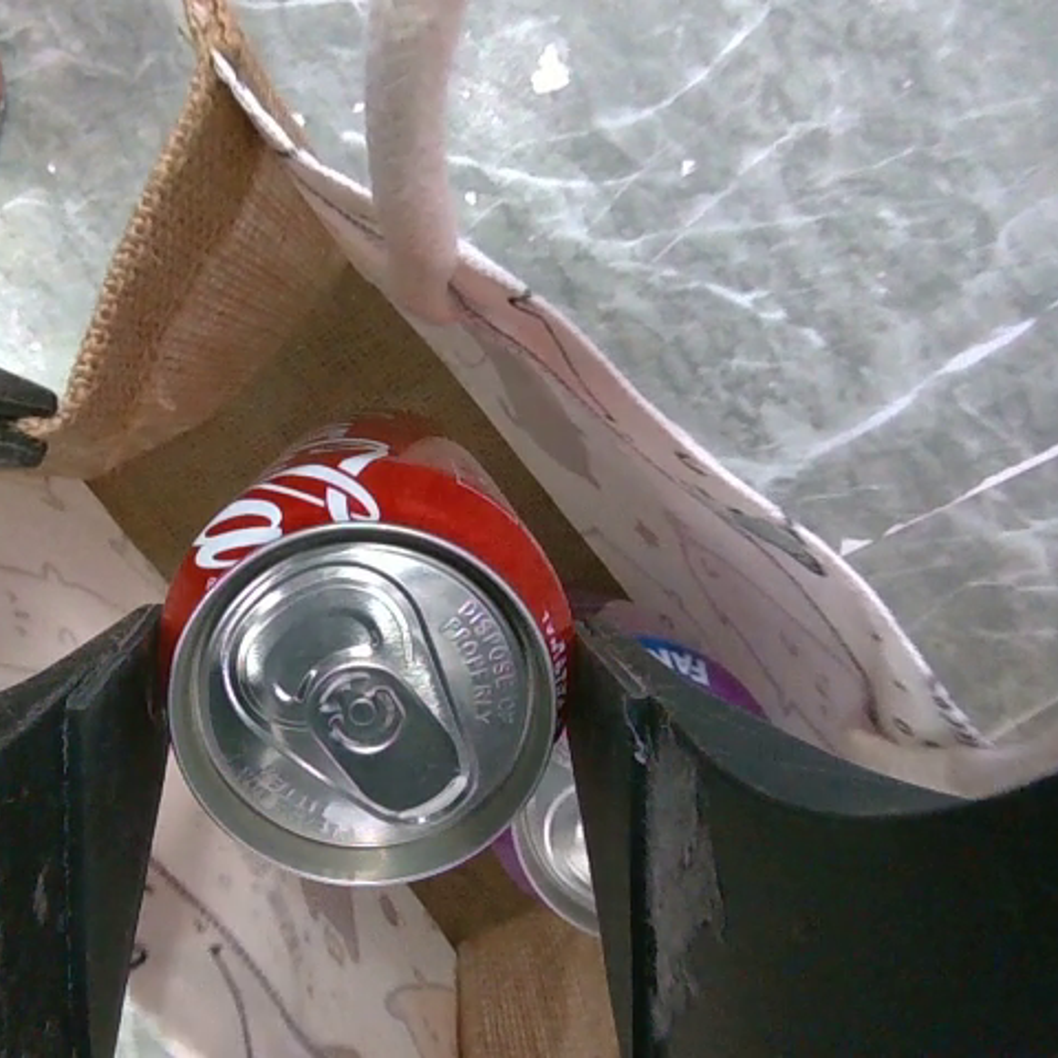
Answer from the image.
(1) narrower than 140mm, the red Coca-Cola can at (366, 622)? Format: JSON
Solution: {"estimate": true}
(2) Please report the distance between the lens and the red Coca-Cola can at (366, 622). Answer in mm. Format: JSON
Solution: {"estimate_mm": 119}
